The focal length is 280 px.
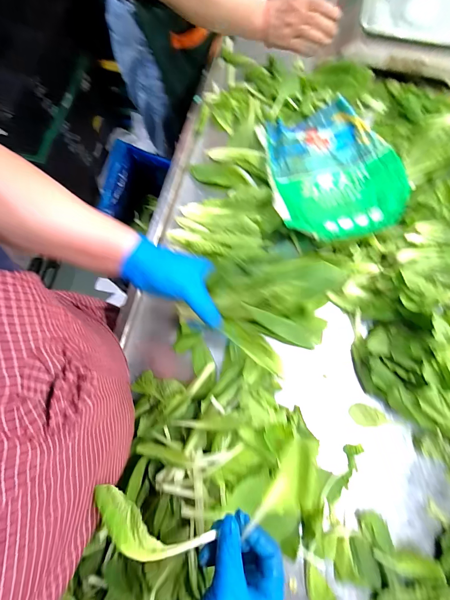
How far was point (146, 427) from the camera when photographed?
0.426 meters

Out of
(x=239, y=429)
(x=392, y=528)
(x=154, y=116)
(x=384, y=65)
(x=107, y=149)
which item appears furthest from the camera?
(x=107, y=149)

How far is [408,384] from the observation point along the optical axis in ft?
1.464

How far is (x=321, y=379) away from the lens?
500 millimetres

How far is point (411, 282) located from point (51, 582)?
1.850 feet

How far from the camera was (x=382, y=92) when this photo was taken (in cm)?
64.3

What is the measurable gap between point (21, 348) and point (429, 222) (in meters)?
0.600

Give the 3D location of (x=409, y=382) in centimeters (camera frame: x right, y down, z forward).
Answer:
(29.1, 13.0, 44.6)

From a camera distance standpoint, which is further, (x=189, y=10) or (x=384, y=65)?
(x=384, y=65)

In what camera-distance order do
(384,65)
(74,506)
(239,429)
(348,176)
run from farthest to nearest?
(384,65) → (348,176) → (239,429) → (74,506)

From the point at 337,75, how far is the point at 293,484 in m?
0.808

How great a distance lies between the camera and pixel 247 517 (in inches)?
11.32

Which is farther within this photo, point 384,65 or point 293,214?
point 384,65

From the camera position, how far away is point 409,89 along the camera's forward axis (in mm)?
622

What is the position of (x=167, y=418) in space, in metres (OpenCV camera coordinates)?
(-0.088, 0.181, 0.432)

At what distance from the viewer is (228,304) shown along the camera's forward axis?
32.7 centimetres

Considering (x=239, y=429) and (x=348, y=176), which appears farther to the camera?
(x=348, y=176)

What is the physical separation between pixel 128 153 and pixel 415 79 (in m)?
0.768

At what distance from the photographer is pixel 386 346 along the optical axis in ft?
1.594

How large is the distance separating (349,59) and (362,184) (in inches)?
13.66

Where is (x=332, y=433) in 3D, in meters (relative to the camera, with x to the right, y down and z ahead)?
(0.183, 0.228, 0.481)

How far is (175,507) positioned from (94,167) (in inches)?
57.19

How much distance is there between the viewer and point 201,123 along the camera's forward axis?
61.4 centimetres
